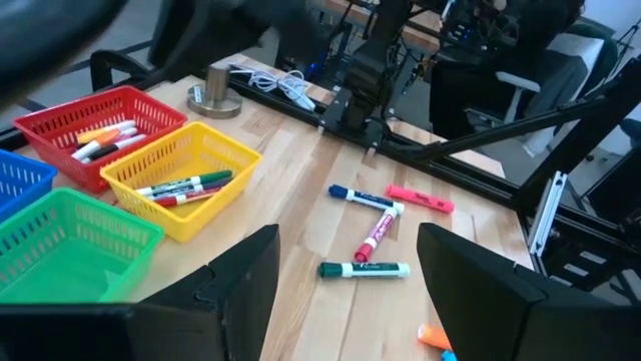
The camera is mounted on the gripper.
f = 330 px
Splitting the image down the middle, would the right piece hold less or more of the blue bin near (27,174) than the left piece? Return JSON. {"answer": "less"}
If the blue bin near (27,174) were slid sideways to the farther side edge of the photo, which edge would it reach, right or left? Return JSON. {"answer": "right"}
